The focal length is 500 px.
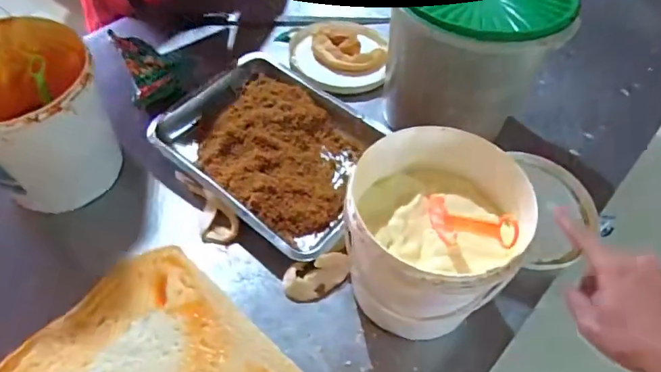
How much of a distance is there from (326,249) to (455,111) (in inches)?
11.01

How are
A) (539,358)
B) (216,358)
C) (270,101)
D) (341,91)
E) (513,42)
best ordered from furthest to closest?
(539,358), (341,91), (270,101), (513,42), (216,358)

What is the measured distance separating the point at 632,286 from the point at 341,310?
1.139 ft

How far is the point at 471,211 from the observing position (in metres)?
0.556

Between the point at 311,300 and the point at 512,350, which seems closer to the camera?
the point at 311,300

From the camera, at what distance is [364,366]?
59.1 centimetres

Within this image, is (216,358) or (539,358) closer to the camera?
(216,358)

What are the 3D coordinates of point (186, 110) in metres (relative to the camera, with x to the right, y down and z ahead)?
(-0.232, -0.122, 0.801)

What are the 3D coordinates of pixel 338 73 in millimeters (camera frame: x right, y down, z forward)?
(15, -204, 899)

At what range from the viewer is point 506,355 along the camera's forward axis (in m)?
1.515

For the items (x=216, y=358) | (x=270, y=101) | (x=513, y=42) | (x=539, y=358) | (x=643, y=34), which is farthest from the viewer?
(x=539, y=358)

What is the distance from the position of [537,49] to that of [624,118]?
1.166 feet

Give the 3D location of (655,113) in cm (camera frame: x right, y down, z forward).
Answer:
(58.7, -13.0, 89.4)

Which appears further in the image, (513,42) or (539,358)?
(539,358)

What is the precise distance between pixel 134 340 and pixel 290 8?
72.0 centimetres

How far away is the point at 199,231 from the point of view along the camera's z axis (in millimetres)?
693

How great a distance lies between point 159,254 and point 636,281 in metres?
0.529

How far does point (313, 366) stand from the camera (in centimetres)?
59.5

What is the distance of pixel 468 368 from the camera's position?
2.017 feet

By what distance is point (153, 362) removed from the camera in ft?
1.868

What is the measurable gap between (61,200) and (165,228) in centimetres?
27.4

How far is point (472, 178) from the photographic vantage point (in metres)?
0.554

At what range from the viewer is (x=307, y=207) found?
0.711m
